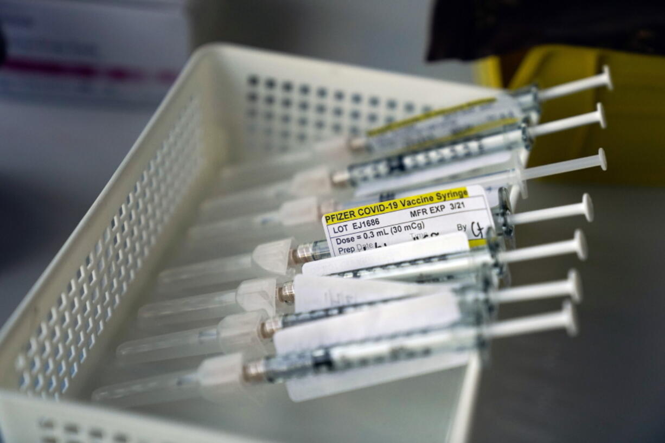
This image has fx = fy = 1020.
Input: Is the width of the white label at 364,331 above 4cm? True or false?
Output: false
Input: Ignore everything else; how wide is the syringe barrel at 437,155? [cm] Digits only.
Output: 0.7
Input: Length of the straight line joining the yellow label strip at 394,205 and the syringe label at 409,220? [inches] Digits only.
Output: 0.3
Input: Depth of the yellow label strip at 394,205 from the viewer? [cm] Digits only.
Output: 33.1
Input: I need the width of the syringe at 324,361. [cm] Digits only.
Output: 1.4
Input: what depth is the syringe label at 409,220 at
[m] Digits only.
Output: 0.330
